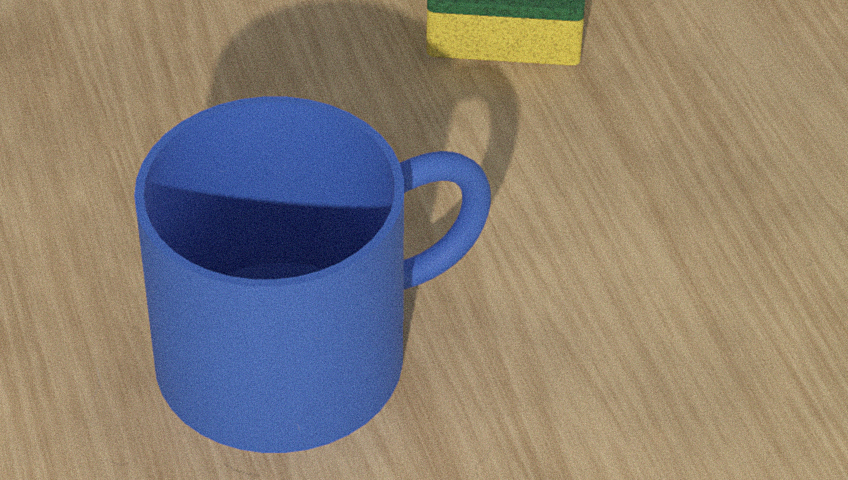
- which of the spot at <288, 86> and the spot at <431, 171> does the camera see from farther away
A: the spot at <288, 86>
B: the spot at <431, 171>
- A
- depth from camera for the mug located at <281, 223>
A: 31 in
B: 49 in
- A
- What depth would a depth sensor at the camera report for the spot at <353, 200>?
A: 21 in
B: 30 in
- B
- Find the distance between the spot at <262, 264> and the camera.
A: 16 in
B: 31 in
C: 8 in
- B
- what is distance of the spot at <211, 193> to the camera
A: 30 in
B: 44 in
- A
